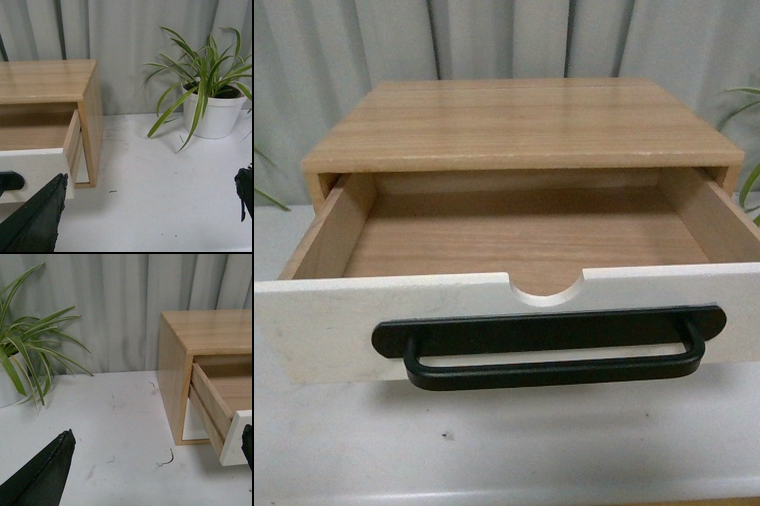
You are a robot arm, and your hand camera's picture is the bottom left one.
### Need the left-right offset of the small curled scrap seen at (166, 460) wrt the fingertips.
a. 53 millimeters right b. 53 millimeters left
a. 53 millimeters right

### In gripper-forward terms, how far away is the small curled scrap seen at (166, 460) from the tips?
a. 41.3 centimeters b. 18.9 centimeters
b. 18.9 centimeters

